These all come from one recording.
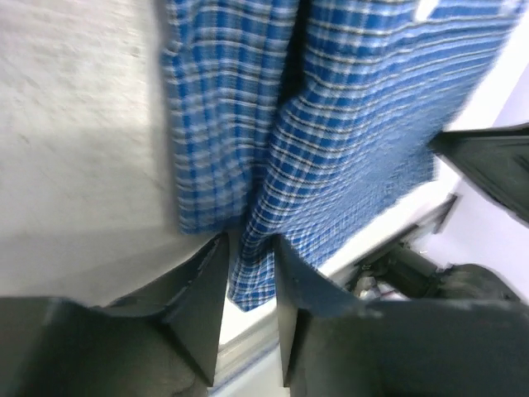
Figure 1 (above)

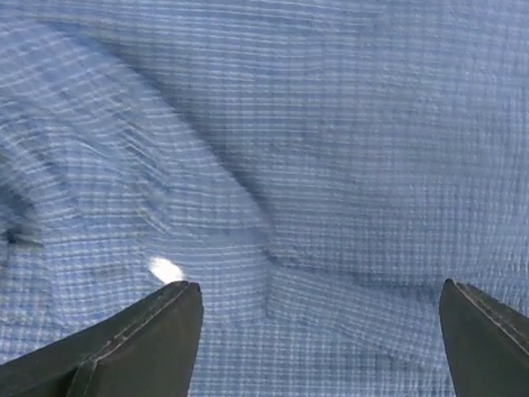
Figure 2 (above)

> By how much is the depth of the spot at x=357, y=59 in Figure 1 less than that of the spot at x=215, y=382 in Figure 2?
20.2 cm
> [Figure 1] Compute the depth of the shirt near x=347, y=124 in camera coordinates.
11.7 cm
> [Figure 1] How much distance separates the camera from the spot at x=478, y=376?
2.9 cm
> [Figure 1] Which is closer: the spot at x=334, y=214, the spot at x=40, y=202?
the spot at x=40, y=202
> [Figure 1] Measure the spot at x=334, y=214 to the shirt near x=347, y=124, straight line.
8.5 cm
